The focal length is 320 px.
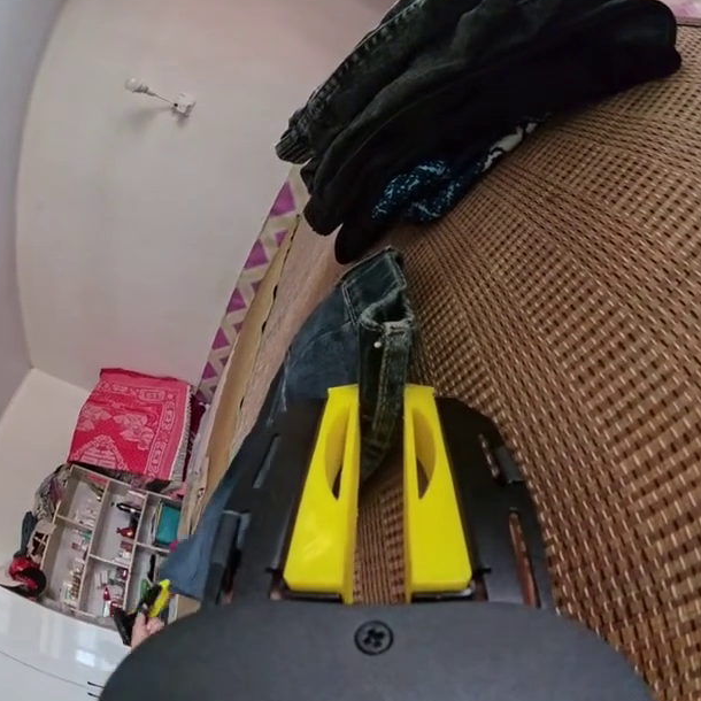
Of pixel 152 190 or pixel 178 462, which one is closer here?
pixel 152 190

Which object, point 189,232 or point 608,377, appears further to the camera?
point 189,232

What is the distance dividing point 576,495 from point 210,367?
4.595m

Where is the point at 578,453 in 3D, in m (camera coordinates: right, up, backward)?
(0.141, -0.061, -0.164)

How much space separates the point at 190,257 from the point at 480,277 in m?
3.610

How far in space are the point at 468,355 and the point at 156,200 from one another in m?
3.626

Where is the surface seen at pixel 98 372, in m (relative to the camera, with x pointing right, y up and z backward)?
(-3.975, -0.231, -4.302)

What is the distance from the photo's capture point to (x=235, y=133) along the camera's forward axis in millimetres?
2499

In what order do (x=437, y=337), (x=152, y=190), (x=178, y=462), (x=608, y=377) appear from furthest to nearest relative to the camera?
1. (x=178, y=462)
2. (x=152, y=190)
3. (x=437, y=337)
4. (x=608, y=377)

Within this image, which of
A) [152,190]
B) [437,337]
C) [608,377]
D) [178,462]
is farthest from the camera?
[178,462]

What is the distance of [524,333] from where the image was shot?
243mm

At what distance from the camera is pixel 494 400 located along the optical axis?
244 mm

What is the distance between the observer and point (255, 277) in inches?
134.74

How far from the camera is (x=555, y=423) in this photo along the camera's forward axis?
0.187 metres

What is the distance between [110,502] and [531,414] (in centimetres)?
516.1

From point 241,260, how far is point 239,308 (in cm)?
60.7

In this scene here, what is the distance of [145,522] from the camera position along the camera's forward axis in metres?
3.602

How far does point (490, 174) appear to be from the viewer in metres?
0.391

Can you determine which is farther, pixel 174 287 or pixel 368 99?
pixel 174 287

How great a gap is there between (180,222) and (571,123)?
3.536 meters

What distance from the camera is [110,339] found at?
3.930 meters

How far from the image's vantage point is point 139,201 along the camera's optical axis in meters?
2.819

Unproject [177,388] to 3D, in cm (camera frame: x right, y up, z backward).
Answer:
(-251.5, -49.9, -437.8)
